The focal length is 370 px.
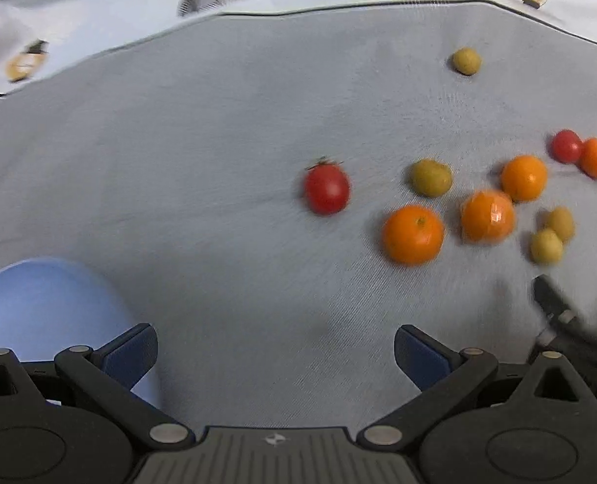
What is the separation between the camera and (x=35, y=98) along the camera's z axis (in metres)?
0.29

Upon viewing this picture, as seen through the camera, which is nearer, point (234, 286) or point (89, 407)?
point (89, 407)

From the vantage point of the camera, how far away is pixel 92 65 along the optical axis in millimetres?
302

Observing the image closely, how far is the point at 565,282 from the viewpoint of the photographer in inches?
8.42

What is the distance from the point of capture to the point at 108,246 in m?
0.24

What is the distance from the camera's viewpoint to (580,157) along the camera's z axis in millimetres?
244

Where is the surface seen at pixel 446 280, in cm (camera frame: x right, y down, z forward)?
(9.5, 2.5, 22.0)

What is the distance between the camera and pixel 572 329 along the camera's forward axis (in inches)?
5.54

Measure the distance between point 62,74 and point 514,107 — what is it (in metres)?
0.46

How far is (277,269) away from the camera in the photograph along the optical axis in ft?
0.74

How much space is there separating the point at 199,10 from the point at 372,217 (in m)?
0.30

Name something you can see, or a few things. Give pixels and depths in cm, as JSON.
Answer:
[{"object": "red cherry tomato", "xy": [327, 187], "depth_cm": 22.5}, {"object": "blue plate", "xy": [28, 309], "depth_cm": 20.5}]

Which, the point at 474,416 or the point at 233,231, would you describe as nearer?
the point at 474,416

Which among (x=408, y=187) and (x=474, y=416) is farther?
(x=408, y=187)

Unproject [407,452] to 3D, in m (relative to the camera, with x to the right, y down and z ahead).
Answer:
(0.021, 0.039, 0.058)

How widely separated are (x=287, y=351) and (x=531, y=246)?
7.19 inches

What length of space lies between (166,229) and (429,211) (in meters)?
0.17

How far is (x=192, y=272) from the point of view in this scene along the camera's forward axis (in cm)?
22.8
